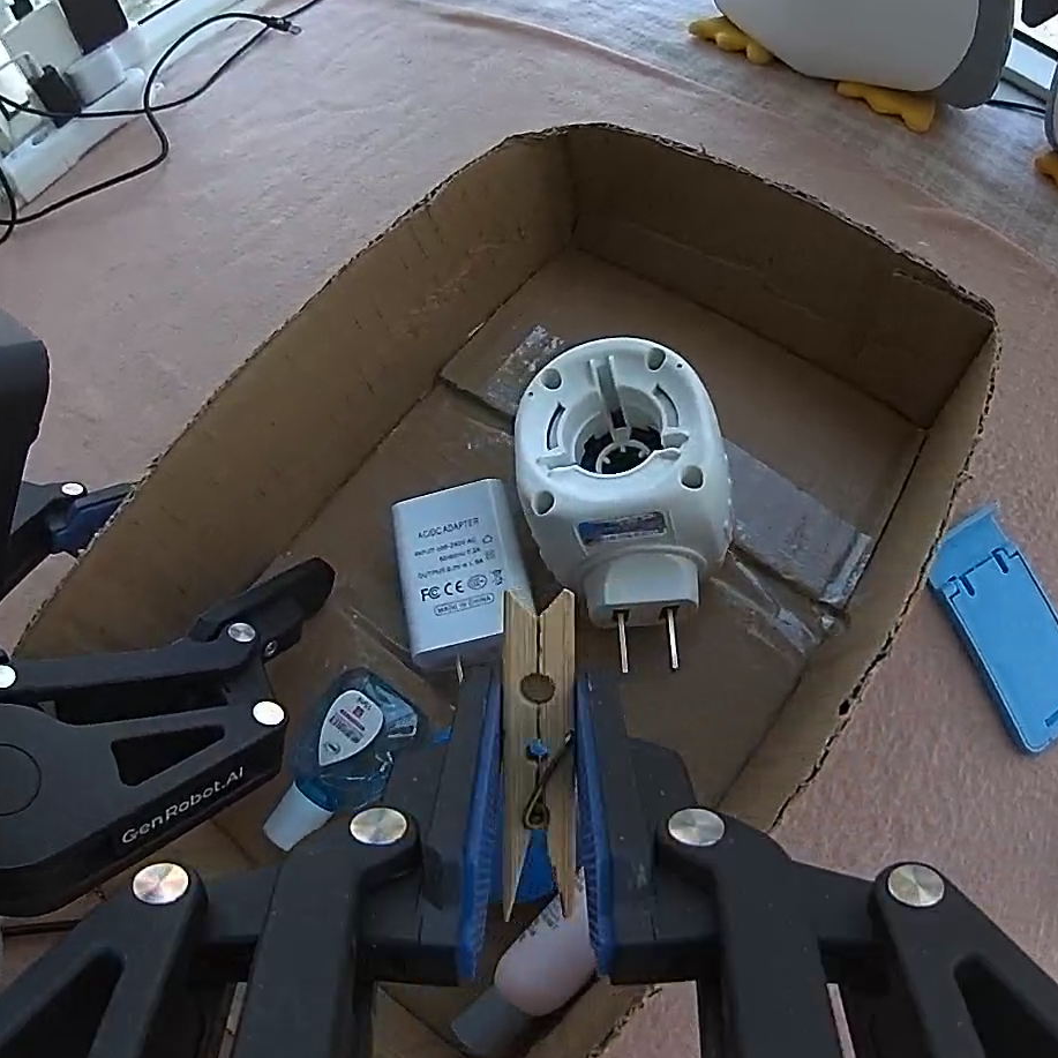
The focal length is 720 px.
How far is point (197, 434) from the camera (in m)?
0.18
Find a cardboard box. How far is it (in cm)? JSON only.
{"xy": [843, 362], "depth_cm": 22.3}
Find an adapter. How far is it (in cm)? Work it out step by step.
Pixel: (459, 549)
Opposite edges: (402, 589), (522, 562)
Span in the image = √((522 - 402)² + (589 - 562)²) = 123 px
True span ≈ 3.3 cm
Depth = focal length · true span / span in the image = 720 · 3.3 / 123 = 19.3 cm
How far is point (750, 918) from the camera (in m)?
0.06
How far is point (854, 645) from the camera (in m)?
0.15
